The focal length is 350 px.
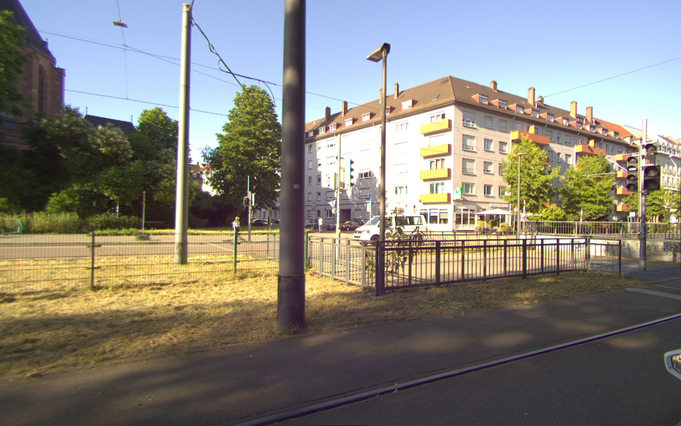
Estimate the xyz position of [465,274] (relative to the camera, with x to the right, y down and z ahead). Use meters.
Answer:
(2.52, 1.17, 7.23)

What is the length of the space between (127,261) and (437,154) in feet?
134

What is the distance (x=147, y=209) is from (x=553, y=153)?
55089 millimetres

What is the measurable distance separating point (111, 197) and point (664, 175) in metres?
98.2

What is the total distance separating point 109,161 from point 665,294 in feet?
105

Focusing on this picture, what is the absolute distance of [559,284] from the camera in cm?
688

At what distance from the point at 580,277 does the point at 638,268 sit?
3.46 metres

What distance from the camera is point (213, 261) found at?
774cm

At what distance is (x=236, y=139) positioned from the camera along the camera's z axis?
38.3 m

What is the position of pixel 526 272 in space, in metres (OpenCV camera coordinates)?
(4.00, 1.20, 7.60)

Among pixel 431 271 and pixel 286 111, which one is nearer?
pixel 286 111

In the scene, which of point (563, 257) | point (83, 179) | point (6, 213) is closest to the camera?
point (563, 257)

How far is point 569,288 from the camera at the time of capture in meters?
6.54

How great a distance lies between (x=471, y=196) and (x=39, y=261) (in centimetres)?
4366

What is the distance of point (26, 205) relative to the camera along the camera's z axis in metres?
25.0

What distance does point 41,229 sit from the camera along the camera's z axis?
1991cm

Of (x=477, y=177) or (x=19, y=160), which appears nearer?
(x=19, y=160)

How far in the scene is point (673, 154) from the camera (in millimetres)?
76321

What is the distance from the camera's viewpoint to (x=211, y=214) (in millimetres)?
41173

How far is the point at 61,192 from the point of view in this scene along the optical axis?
26.4 m

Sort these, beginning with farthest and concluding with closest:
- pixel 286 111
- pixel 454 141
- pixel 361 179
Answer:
pixel 361 179 → pixel 454 141 → pixel 286 111

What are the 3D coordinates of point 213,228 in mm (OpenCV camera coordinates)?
(-10173, 939, 27409)

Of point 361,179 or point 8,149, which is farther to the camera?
point 361,179
